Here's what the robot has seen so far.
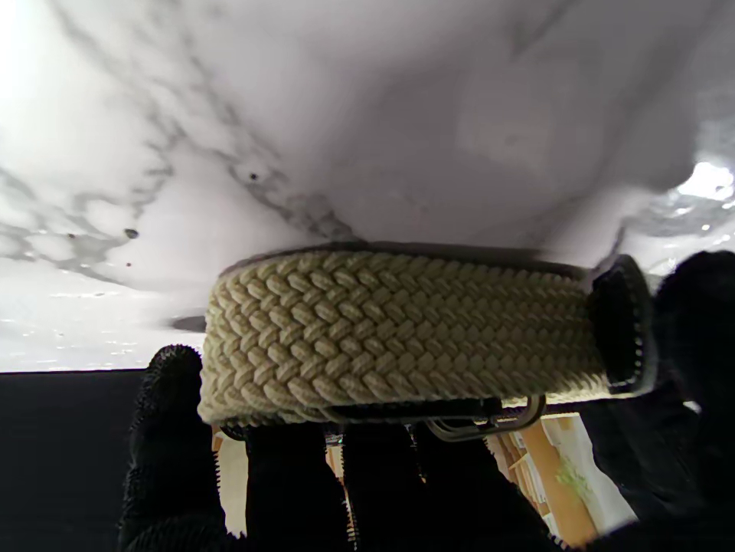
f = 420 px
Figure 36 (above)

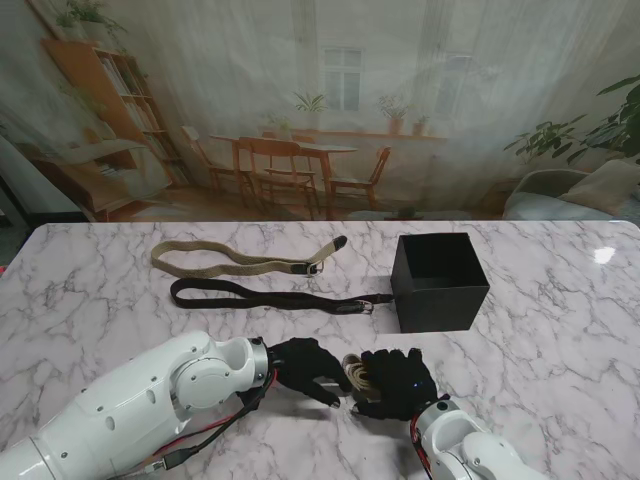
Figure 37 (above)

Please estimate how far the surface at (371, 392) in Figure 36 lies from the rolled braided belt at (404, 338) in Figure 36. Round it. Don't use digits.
One centimetre.
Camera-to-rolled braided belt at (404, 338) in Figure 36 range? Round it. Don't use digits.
Seven centimetres.
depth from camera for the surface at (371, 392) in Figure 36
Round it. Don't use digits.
Seven centimetres.
